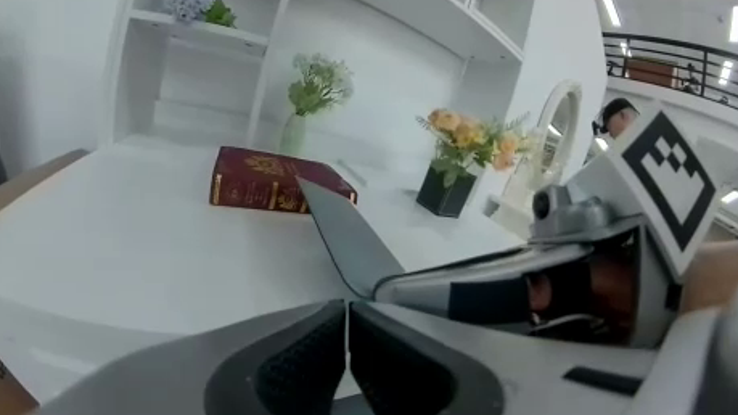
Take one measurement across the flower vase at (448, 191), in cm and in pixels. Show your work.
Physical size ≈ 11.3 cm
Edges: (425, 181), (466, 200)
Apparent size = √((466 − 425)² + (200 − 181)²) = 45 px
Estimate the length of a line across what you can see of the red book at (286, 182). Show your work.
Physical size ≈ 21.3 cm
Edges: (213, 175), (352, 189)
Apparent size = √((352 − 213)² + (189 − 175)²) = 140 px
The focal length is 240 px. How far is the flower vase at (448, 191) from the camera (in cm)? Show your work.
Distance from the camera = focal length × physical size ÷ apparent size = 240 × 11.3 ÷ 45 = 60.3 cm
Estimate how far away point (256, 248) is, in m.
0.256
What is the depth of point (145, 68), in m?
0.408
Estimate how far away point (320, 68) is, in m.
0.499
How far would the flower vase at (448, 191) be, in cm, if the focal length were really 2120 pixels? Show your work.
Distance from the camera = focal length × physical size ÷ apparent size = 2120 × 11.3 ÷ 45 = 532.4 cm
